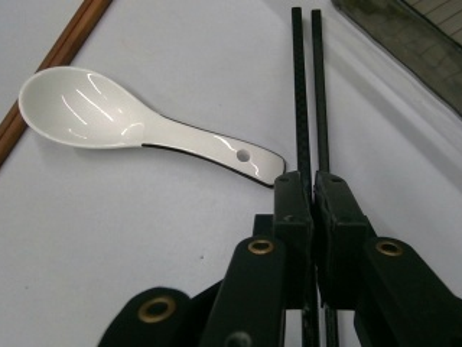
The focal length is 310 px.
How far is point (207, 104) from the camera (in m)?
0.17
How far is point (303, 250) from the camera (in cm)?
7.4
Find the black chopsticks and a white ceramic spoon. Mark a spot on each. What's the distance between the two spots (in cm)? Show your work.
Black chopsticks: pixel (301, 88), depth: about 16.7 cm
White ceramic spoon: pixel (129, 126), depth: about 15.3 cm
Difference across the image: about 8.8 cm
Depth difference = 16.7 - 15.3 = 1.4 cm
Total distance = sqrt(difference across the image^2 + depth difference^2) = sqrt(8.8^2 + 1.4^2) = 8.9 cm
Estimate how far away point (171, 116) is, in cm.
16.9
